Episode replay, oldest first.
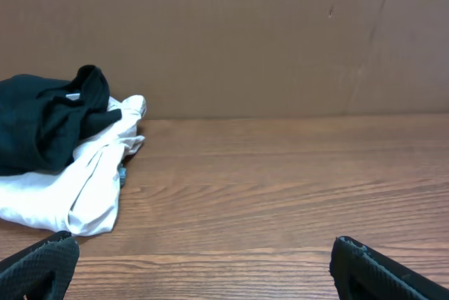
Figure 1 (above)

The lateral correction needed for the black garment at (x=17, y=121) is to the left.
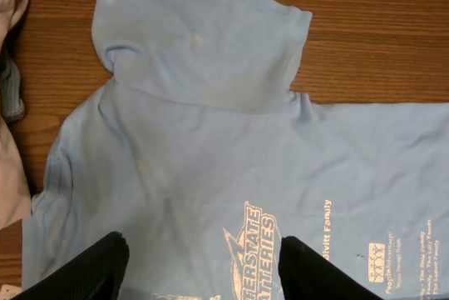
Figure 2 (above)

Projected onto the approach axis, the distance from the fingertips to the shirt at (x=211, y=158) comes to 16.0 cm.
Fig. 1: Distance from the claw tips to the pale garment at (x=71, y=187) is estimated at 28.6 cm.
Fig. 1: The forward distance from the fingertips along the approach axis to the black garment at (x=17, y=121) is 21.7 cm.
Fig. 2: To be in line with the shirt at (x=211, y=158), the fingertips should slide 0.8 cm to the right.
